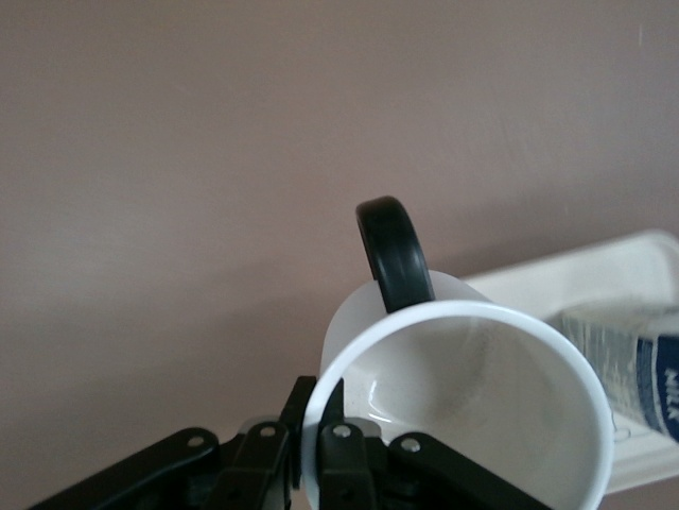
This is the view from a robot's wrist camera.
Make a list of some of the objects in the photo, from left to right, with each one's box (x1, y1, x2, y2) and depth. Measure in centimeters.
1. white tray: [467, 231, 679, 493]; 36.8 cm
2. milk carton: [556, 302, 679, 441]; 28.0 cm

